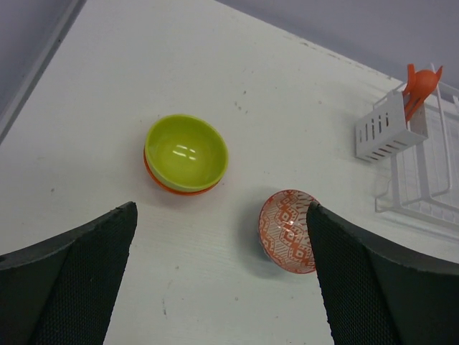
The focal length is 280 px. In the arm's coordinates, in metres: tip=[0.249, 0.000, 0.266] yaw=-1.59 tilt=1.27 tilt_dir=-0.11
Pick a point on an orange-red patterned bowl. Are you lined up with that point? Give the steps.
Orange-red patterned bowl: at (282, 228)
Spot straight below the gripper: (169, 267)
Gap right in the picture: about 0.166 m
Gap up in the picture: about 0.063 m
Picture right, in the arm's axes = (cos(yaw), sin(yaw)) = (cos(-1.59), sin(-1.59)) = (-0.019, -1.000)
Picture up, in the arm's axes = (-sin(yaw), cos(yaw)) = (1.000, -0.019)
Move = gap right * picture right + gap up * picture up = 0.166 * (-0.019, -1.000) + 0.063 * (1.000, -0.019) = (0.060, -0.167) m
Goal = tip + move = (0.249, 0.000) + (0.060, -0.167) = (0.309, -0.167) m
Length of the move = sqrt(0.060^2 + (-0.167)^2) = 0.177 m
Lined up (within 0.02 m)? 0.177 >= 0.02, so no
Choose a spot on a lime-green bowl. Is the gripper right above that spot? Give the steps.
Lime-green bowl: at (185, 150)
Spot straight below the gripper: (169, 267)
Gap right in the picture: about 0.005 m
Gap up in the picture: about 0.159 m
Picture right, in the arm's axes = (cos(yaw), sin(yaw)) = (cos(-1.59), sin(-1.59)) = (-0.019, -1.000)
Picture up, in the arm's axes = (-sin(yaw), cos(yaw)) = (1.000, -0.019)
Move = gap right * picture right + gap up * picture up = 0.005 * (-0.019, -1.000) + 0.159 * (1.000, -0.019) = (0.159, -0.008) m
Goal = tip + move = (0.249, 0.000) + (0.159, -0.008) = (0.408, -0.008) m
Length of the move = sqrt(0.159^2 + (-0.008)^2) = 0.159 m
Lined up (within 0.02 m)? 0.159 >= 0.02, so no
